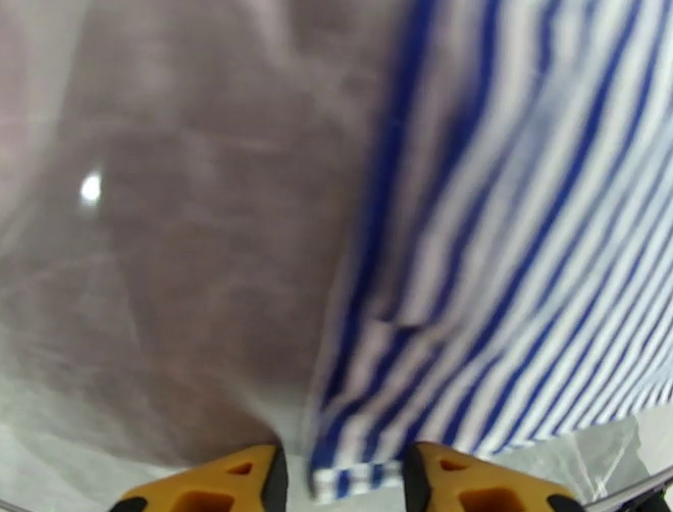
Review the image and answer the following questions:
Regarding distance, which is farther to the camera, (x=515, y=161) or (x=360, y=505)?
(x=360, y=505)

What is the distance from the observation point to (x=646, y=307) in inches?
3.70

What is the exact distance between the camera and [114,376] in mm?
69

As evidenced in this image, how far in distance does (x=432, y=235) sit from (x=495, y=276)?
0.65 inches

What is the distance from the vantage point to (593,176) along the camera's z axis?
0.065 metres

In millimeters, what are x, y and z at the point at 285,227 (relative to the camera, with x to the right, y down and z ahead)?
(-7, -4, 60)

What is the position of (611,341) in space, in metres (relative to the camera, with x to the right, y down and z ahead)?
(0.075, 0.024, 0.096)

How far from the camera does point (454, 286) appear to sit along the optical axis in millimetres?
70

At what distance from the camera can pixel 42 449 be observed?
0.079 meters

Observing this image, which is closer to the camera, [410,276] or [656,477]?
[410,276]

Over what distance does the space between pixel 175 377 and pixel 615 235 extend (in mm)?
92

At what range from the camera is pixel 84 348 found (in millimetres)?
64

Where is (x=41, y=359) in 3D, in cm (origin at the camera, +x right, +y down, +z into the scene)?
(-5.6, 2.0, 6.4)

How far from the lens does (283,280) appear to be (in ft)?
0.213

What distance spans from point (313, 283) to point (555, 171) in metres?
0.044

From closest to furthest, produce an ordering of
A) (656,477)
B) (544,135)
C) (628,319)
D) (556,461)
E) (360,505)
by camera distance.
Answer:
(544,135)
(628,319)
(360,505)
(556,461)
(656,477)

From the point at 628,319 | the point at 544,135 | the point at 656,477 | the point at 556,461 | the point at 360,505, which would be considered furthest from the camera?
the point at 656,477

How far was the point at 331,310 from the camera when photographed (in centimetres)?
7.0

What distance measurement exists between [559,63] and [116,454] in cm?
11.8

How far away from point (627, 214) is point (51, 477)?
6.28 inches

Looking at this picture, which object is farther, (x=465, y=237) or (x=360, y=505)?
(x=360, y=505)

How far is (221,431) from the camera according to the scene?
83 mm

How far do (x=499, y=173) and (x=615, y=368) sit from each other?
0.287 ft
